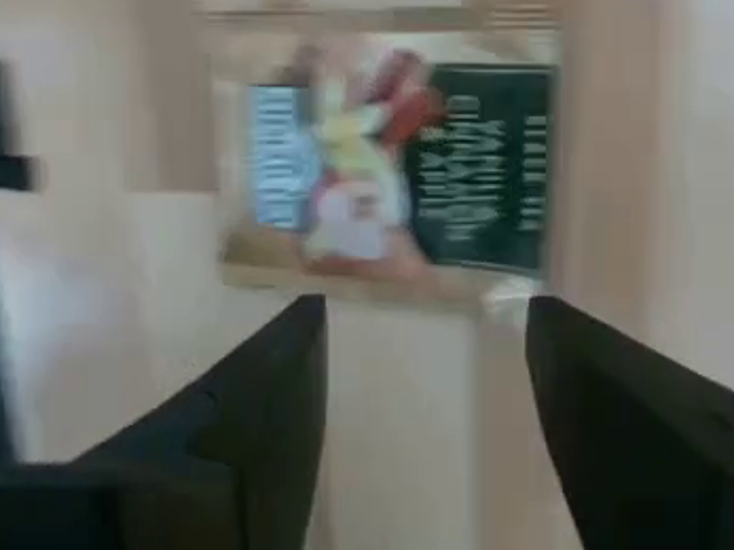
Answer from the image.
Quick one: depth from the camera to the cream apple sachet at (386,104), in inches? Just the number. 5.6
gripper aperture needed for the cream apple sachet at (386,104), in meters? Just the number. 0.075
